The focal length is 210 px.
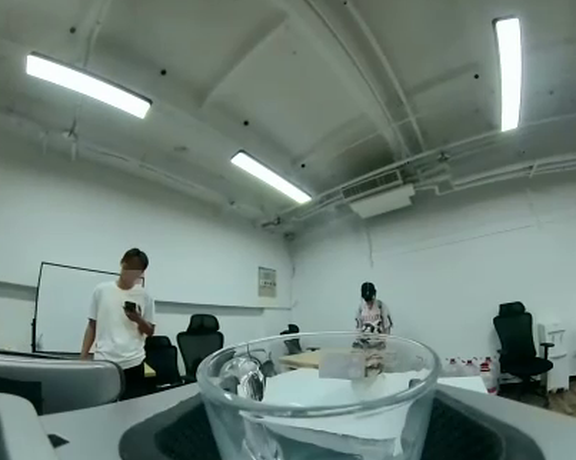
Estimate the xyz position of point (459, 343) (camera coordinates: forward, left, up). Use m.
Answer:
(2.100, -2.342, -1.474)

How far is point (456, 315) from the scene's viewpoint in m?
2.270

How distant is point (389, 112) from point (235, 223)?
305.3 centimetres

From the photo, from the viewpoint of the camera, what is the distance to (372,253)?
3.531 meters

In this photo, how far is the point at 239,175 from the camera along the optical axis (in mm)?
3500

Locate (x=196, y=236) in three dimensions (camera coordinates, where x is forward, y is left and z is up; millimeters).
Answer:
(3439, 1459, -68)

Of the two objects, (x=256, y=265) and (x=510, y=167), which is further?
(x=256, y=265)

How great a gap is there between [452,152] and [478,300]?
2225mm

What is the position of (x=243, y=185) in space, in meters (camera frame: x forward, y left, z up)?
(3.724, 0.742, 0.759)

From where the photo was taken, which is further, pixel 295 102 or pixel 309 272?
pixel 309 272

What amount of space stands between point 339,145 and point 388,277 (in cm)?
219.2

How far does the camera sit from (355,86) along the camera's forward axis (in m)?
2.201

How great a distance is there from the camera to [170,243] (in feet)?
10.199

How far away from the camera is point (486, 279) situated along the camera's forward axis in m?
2.150

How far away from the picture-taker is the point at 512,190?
221.8 cm

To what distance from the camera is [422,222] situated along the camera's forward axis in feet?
10.132

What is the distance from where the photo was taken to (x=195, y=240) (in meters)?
3.397

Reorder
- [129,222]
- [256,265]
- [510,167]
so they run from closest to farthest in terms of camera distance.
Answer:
[510,167]
[129,222]
[256,265]

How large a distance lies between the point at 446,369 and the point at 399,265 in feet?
5.727

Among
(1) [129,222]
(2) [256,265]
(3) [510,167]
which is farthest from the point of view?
(2) [256,265]

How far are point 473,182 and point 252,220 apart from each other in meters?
3.825

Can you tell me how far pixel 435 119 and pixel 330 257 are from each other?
2.903 m

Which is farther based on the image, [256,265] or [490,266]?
[256,265]
